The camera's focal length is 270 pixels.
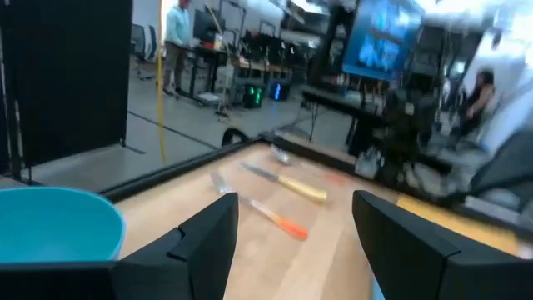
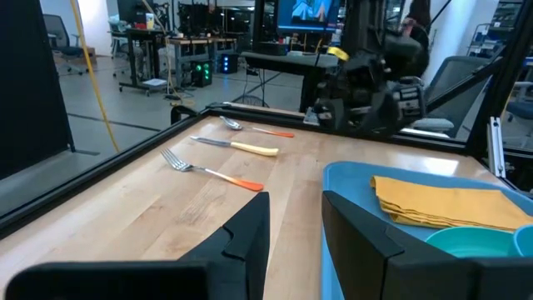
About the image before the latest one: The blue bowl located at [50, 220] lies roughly 284 mm from the fingertips.
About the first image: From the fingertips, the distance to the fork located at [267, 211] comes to 364 mm.
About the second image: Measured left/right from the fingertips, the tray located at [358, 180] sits 161 mm to the right.
